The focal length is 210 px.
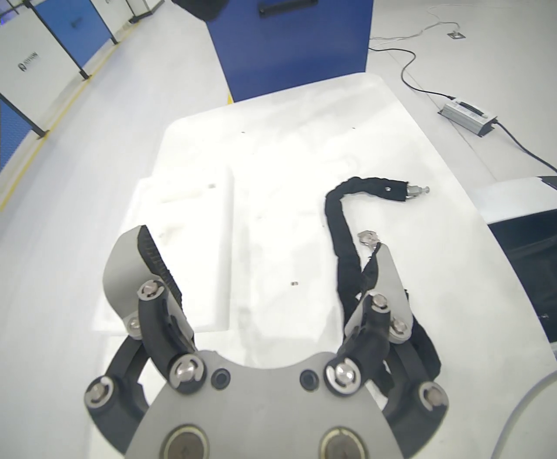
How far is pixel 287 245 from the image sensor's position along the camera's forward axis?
0.336m

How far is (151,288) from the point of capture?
3.37 inches

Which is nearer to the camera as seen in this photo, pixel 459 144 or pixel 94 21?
pixel 459 144

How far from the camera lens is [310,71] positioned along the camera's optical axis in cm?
56.9

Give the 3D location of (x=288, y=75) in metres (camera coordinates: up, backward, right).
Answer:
(0.451, -0.580, 0.063)

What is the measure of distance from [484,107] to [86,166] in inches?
116.50

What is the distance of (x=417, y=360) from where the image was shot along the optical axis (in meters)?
0.072

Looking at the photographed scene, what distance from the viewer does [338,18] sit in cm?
46.8

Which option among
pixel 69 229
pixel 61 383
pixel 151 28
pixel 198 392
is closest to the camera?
pixel 198 392

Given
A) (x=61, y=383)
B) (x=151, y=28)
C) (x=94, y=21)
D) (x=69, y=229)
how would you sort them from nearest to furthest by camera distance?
(x=61, y=383) → (x=69, y=229) → (x=94, y=21) → (x=151, y=28)

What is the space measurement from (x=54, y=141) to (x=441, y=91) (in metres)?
3.680

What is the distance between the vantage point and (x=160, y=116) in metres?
1.826

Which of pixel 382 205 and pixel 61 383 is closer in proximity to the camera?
pixel 382 205

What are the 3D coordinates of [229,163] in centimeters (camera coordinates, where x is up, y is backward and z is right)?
(15.6, -46.4, -8.3)

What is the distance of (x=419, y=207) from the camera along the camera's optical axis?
318 millimetres

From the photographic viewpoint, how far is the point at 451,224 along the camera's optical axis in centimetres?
29.3

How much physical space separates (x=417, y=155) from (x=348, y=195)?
15.4 centimetres

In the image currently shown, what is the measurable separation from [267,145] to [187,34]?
3.645m

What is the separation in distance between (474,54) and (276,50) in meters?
2.041

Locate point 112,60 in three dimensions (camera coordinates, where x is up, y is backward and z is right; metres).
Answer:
(2.795, -3.100, -2.499)

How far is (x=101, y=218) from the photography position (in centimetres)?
135.6

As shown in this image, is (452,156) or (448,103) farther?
(448,103)

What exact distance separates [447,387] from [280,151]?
45.2 centimetres
